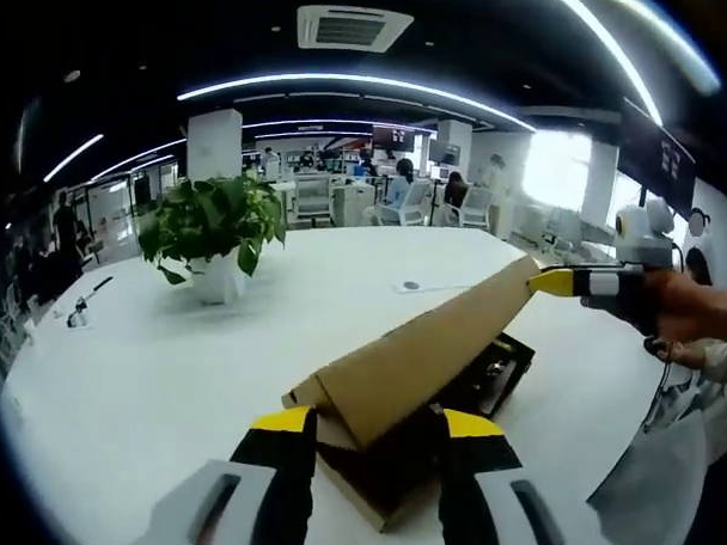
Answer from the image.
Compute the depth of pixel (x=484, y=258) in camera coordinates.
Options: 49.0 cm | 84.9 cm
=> 84.9 cm
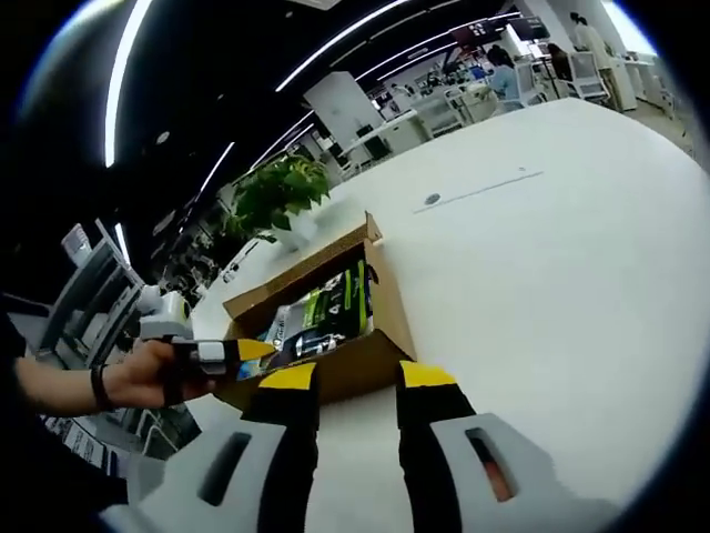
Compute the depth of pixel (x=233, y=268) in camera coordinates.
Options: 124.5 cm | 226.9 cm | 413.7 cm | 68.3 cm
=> 124.5 cm
